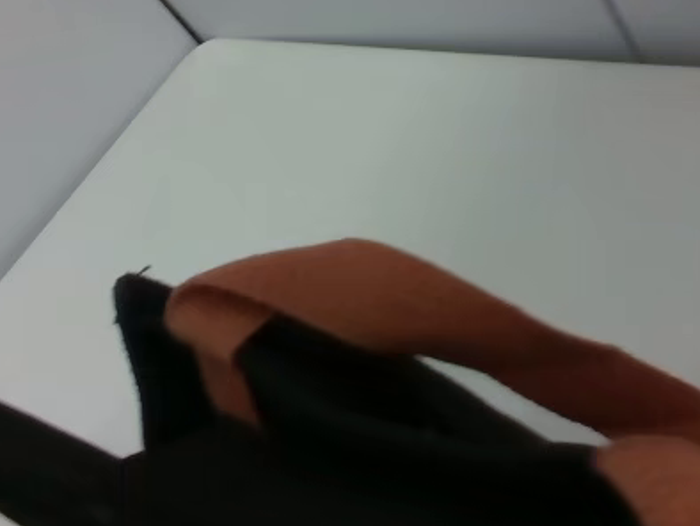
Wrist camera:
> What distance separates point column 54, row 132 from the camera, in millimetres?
Close to 807 mm.
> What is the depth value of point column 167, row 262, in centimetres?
The depth is 66.5 cm.
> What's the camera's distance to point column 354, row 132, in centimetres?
Looks like 63.6 cm.
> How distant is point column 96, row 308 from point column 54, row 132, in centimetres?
~19.1 cm
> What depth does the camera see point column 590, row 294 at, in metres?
0.458 m from the camera.
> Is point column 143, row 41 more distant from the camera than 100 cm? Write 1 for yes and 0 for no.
0
